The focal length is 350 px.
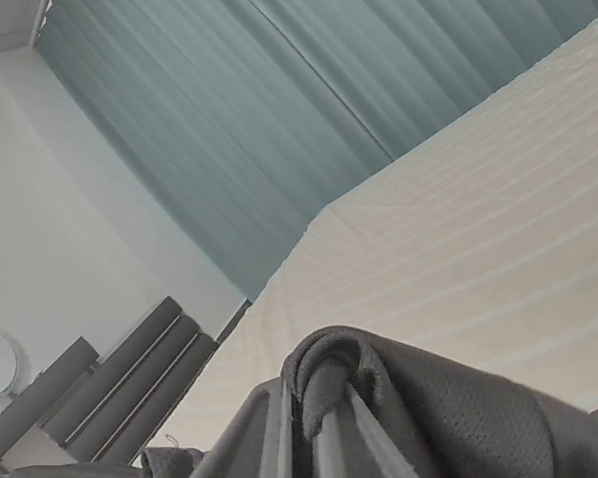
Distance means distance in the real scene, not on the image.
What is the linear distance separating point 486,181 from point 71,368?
7.469 ft

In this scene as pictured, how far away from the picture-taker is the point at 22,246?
2.155m

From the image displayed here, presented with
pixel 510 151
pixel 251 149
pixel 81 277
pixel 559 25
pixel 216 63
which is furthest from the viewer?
pixel 81 277

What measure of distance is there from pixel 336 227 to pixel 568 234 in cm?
89.1

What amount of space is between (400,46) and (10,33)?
2.896m

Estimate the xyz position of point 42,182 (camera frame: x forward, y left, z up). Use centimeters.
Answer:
(238.7, 202.5, 40.0)

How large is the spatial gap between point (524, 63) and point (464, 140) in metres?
0.724

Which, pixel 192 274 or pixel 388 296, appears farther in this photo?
pixel 192 274

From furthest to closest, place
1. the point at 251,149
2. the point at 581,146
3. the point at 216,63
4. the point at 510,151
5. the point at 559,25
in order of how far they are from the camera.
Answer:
1. the point at 251,149
2. the point at 216,63
3. the point at 559,25
4. the point at 510,151
5. the point at 581,146

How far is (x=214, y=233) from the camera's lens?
261.0 centimetres

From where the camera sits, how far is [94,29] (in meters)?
2.003

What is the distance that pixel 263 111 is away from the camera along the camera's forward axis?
74.82 inches

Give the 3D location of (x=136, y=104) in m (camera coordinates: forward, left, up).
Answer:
(2.221, 1.136, 0.918)

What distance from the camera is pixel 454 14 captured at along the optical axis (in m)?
1.277

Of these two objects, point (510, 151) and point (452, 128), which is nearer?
point (510, 151)

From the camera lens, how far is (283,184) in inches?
83.84

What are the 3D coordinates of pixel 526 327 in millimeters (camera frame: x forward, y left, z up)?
(358, -254, -104)

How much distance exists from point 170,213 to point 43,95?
1.412m

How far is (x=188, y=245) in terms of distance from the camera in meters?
2.704

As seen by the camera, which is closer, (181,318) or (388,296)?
(388,296)

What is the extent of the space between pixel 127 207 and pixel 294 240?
1.267m

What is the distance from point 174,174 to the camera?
2441 millimetres

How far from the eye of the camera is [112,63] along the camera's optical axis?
209.7 centimetres
